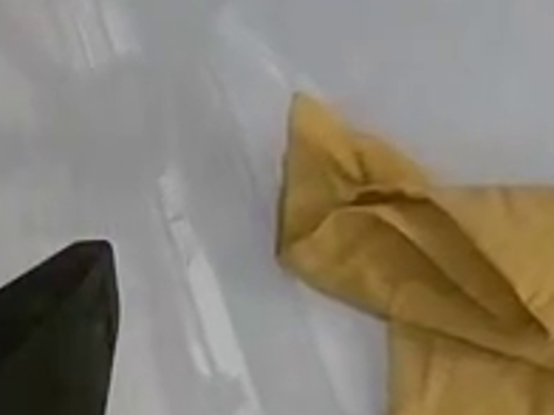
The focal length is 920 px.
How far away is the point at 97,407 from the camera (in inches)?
4.01

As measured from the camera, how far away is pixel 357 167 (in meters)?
0.389

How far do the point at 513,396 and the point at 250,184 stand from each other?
143mm

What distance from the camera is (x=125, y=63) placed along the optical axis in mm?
439

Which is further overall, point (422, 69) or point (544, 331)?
point (422, 69)

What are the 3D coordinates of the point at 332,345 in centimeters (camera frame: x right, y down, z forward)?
(2.3, 5.7, 39.2)

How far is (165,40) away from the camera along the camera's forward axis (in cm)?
43.9

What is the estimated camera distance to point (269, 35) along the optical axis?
0.432 m

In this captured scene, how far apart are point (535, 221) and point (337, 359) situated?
10.0cm

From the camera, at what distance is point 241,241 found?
409 mm

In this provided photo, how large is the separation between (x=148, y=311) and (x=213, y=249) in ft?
0.127

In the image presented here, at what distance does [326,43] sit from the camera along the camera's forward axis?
1.405ft

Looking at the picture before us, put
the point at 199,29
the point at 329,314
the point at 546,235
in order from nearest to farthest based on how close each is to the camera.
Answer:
the point at 546,235 → the point at 329,314 → the point at 199,29

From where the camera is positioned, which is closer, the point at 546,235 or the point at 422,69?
the point at 546,235

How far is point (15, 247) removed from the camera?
1.383 feet

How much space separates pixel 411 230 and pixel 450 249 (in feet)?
0.056

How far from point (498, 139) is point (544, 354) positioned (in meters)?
0.098

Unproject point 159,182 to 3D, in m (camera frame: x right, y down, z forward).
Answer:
(-0.053, -0.012, 0.421)

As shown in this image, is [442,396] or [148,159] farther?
[148,159]

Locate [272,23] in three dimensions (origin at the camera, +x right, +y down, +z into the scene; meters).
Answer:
(-0.002, -0.088, 0.434)

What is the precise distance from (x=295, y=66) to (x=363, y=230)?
95mm

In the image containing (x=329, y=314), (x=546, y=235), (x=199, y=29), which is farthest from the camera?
(x=199, y=29)

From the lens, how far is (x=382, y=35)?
0.425 meters
